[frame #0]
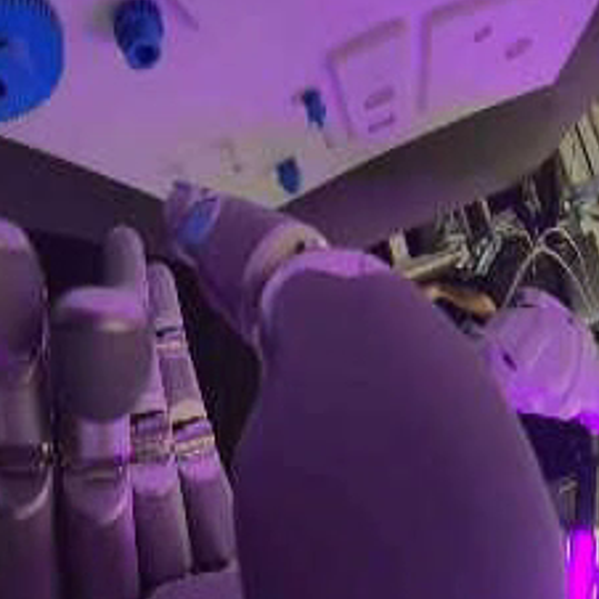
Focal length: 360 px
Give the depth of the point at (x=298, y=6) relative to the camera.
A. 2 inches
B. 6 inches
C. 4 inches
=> B
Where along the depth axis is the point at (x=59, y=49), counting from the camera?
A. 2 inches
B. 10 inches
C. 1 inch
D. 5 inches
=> D
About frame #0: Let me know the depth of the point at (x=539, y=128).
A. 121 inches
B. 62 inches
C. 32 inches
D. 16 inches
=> D
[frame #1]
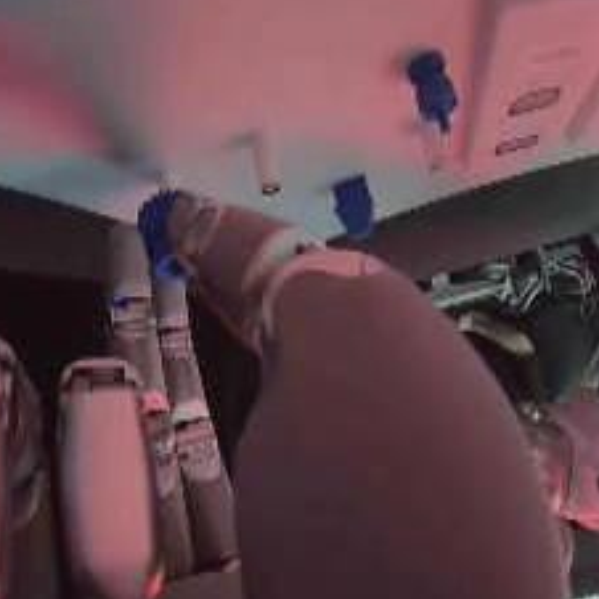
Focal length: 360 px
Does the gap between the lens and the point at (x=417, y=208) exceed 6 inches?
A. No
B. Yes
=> B
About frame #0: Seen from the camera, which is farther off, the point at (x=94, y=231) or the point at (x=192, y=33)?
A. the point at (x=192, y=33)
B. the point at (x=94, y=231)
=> B
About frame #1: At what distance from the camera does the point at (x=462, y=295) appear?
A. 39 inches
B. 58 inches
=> B
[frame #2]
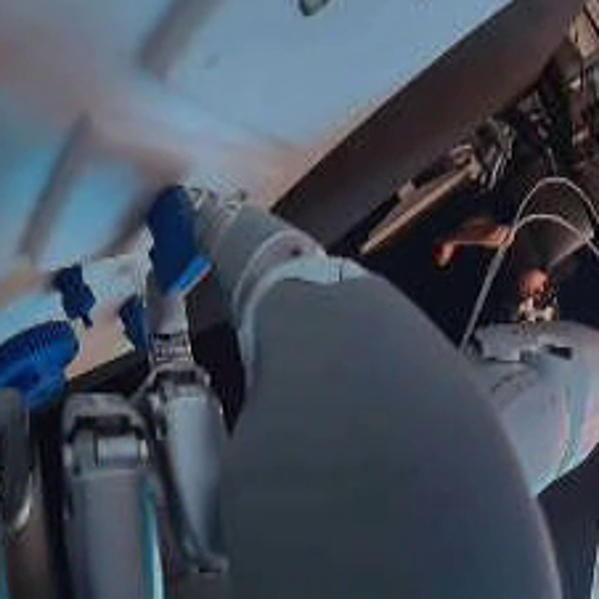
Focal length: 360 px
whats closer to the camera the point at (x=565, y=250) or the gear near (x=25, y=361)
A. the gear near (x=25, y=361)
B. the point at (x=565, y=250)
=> A
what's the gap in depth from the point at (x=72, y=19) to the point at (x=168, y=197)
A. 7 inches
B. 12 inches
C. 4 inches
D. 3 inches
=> D
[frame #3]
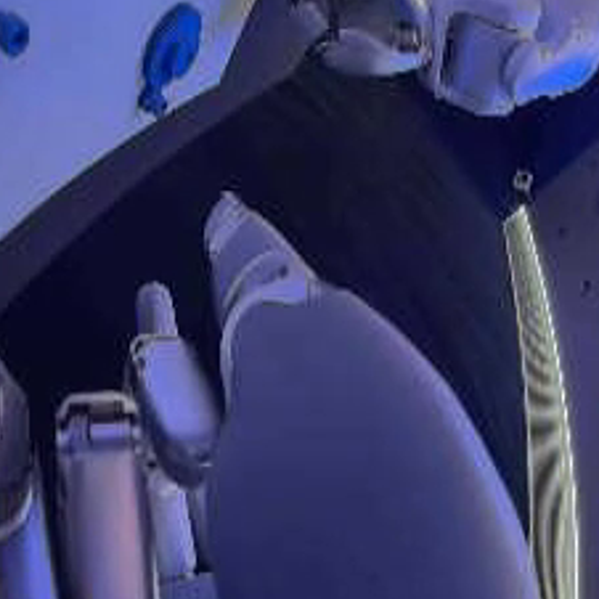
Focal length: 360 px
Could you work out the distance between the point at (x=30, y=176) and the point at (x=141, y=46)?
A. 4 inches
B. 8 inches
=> A
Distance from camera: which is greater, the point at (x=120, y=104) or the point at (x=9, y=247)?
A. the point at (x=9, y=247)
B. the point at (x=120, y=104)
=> B
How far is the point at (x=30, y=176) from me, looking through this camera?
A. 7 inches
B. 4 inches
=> A
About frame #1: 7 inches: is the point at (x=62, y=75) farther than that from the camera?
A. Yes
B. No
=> B
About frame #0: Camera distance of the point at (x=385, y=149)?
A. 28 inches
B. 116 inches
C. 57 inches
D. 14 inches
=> D
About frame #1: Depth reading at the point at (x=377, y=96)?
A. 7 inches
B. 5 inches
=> B
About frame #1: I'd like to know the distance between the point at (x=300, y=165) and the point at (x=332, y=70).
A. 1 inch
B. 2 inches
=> B
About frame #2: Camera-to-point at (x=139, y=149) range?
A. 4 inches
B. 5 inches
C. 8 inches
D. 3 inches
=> A
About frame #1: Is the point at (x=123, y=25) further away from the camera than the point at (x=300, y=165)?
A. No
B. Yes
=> A
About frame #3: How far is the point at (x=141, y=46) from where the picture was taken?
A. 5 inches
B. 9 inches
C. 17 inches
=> B
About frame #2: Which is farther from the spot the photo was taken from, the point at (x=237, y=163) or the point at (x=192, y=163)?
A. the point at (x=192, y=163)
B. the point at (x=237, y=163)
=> B
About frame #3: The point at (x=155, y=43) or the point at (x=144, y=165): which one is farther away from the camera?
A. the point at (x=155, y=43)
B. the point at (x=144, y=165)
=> B
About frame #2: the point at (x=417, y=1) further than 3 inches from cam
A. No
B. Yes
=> B
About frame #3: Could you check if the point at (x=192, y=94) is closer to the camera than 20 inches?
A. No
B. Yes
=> B
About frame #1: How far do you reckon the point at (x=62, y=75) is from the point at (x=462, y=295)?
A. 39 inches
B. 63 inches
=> B
